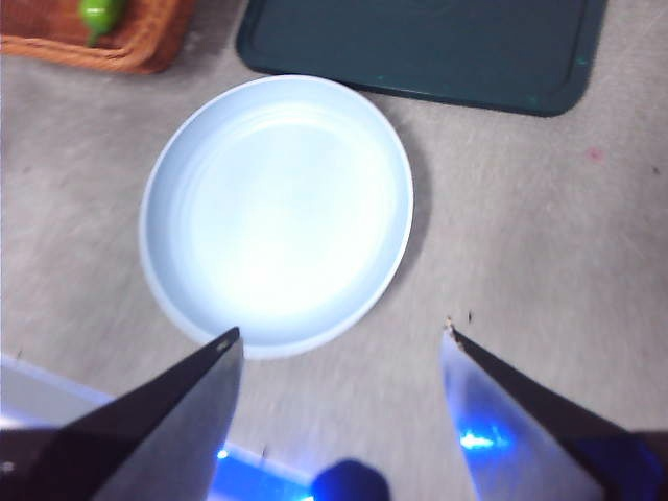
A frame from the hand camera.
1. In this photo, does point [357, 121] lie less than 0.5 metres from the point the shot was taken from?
Yes.
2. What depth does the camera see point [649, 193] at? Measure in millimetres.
~298 millimetres.
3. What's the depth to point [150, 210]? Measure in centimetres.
~35.2 centimetres.
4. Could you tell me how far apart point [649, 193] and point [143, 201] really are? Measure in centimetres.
~34.4 centimetres.
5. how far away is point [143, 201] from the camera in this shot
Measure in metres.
~0.349 metres.
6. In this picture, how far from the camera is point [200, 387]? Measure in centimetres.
~9.7 centimetres.
